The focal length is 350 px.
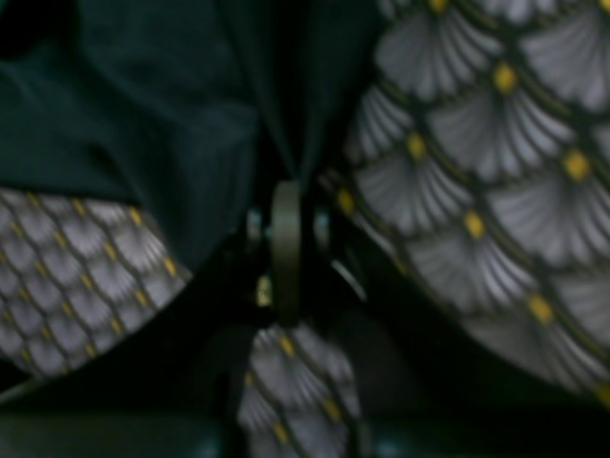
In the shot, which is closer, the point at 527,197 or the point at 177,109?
the point at 527,197

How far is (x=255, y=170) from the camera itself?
0.117m

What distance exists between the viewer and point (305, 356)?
12.8 centimetres

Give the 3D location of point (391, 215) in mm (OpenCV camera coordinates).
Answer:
(27, -4, 108)

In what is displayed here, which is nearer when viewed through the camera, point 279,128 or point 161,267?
point 279,128

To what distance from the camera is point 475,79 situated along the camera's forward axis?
94 mm

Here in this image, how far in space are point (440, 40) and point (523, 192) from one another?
0.154 ft

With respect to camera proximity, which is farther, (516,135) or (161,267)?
(161,267)

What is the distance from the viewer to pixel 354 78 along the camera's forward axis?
0.103 m

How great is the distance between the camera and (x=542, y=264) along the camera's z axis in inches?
3.68

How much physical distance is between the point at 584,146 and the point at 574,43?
25 mm

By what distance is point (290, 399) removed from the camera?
134 millimetres

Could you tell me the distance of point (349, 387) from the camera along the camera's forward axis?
12.3cm

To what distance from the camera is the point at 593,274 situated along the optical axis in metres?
0.089

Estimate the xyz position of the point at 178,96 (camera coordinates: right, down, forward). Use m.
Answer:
(-0.049, -0.051, 0.133)

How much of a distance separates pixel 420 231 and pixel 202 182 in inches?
3.18

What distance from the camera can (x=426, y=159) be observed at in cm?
10.2

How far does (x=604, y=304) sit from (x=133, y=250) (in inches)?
6.62

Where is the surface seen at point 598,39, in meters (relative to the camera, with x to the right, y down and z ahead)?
(0.069, -0.045, 0.081)

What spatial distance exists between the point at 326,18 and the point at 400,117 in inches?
1.46

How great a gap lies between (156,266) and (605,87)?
0.527ft
